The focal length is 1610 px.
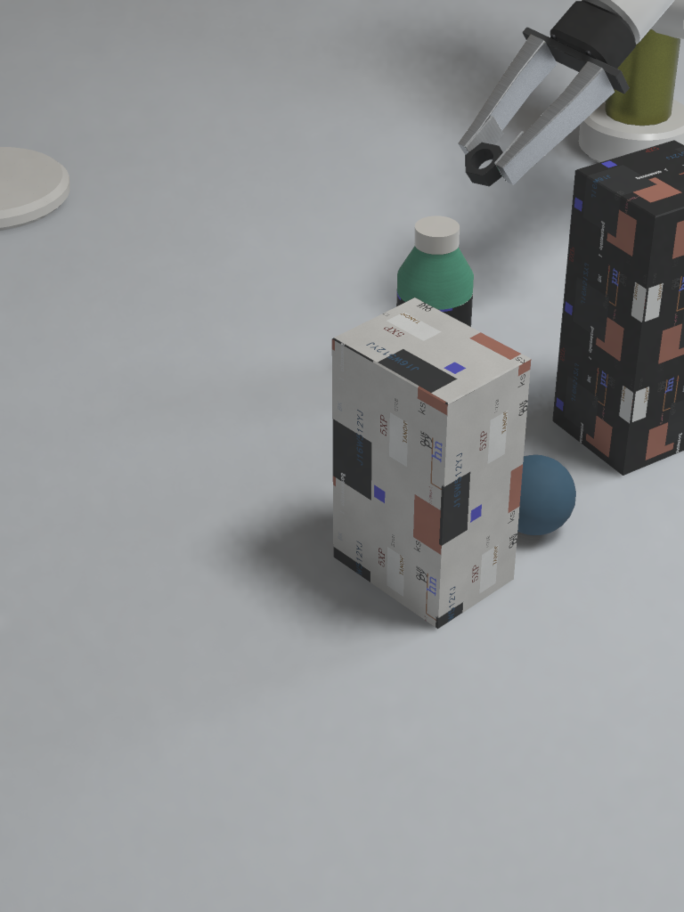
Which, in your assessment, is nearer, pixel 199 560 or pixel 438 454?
pixel 438 454

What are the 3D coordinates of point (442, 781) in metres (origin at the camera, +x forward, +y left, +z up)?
(0.838, -0.052, -0.169)

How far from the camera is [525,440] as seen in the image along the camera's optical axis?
1086 millimetres

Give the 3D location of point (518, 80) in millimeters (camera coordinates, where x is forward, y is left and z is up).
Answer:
(1139, -125, 265)

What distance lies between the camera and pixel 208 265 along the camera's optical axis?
4.199ft

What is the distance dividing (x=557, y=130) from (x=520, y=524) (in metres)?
0.301

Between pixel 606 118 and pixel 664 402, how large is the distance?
1.535ft

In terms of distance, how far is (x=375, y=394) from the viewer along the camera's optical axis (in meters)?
0.884

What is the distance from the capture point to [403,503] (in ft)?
2.975

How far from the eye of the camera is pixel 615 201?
0.968 m

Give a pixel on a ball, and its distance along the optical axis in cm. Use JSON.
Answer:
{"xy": [544, 495], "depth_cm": 97.1}

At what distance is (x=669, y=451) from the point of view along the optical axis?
41.95 inches

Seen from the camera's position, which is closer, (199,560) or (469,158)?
(199,560)

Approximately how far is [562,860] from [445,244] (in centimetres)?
43.8

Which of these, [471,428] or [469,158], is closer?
[471,428]

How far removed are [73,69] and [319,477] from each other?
2.379 ft

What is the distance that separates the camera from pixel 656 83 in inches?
54.59

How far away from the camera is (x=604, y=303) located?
101.0cm
